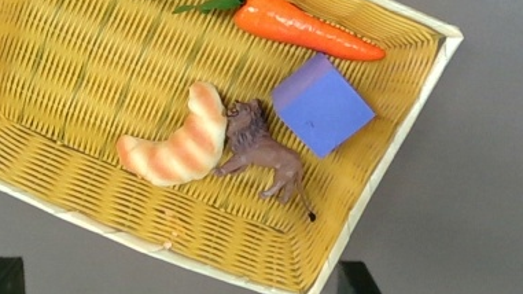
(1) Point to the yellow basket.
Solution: x=26, y=91
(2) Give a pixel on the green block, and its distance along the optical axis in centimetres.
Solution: not in this picture
